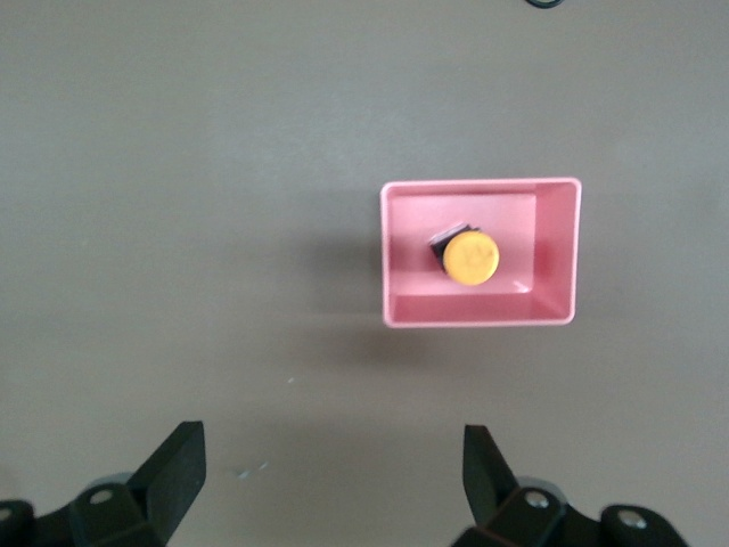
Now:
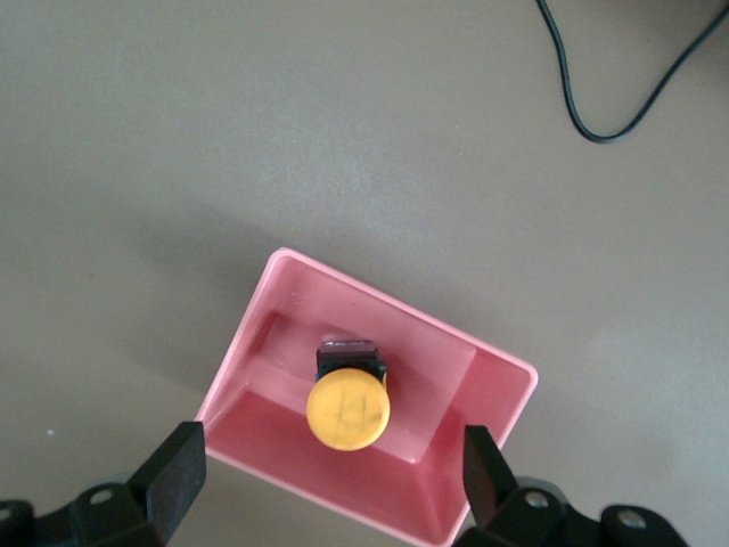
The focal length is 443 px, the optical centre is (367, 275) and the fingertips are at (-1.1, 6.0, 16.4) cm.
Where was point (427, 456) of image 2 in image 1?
[536, 281]
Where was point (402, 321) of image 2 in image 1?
[476, 204]
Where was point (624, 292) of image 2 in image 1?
[623, 101]
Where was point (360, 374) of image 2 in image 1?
[467, 234]
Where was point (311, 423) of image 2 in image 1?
[453, 275]
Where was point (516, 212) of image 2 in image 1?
[518, 87]
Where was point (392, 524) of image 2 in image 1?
[531, 318]
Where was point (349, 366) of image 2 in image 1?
[457, 234]
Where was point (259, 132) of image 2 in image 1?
[322, 128]
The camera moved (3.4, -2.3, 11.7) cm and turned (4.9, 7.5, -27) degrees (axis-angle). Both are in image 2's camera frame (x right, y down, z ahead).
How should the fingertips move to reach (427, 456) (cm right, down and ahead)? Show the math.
Match in image 1: (536, 281)
Lens distortion: small
Corrected for the turn = (536, 281) rotated by (-4.9, -7.5, 27) degrees = (447, 378)
Disparity in y = 378 - 456 = -78 px
Pixels from centre = 378 - 275 = 103 px
Depth = (focal length * move down - pixels from centre * move ahead) / disparity = (443 * (-2.3) - 103 * 11.7) / (-78) = (-1018.9 - 1205.1) / (-78) = -2224 / (-78) = 28.5 cm
Right of the camera = (x - centre x) * depth / focal length = (427 - 367) * 28.5 / 443 = 3.9 cm
Down from the camera = (y - centre y) * depth / focal length = (456 - 275) * 28.5 / 443 = 11.6 cm
From the fingertips = (right, down, depth) - fingertips = (3.9, 11.6, 28.5) - (-1.1, 6.0, 16.4) = (5.0, 5.6, 12.1) cm
Between the fingers? no
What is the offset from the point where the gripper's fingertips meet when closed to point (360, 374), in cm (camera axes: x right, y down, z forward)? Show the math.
Match in image 1: (467, 234)
Lens distortion: small
Corrected for the turn = (467, 234) rotated by (-4.9, -7.5, 27) degrees = (408, 307)
Disparity in y = 307 - 374 = -67 px
Pixels from centre = 307 - 275 = 32 px
Depth = (focal length * move down - pixels from centre * move ahead) / disparity = (443 * (-2.3) - 32 * 11.7) / (-67) = (-1018.9 - 374.4) / (-67) = -1393.3 / (-67) = 20.8 cm
Right of the camera = (x - centre x) * depth / focal length = (360 - 367) * 20.8 / 443 = -0.3 cm
Down from the camera = (y - centre y) * depth / focal length = (374 - 275) * 20.8 / 443 = 4.6 cm
From the fingertips = (right, down, depth) - fingertips = (-0.3, 4.6, 20.8) - (-1.1, 6.0, 16.4) = (0.8, -1.4, 4.4) cm
Between the fingers? no
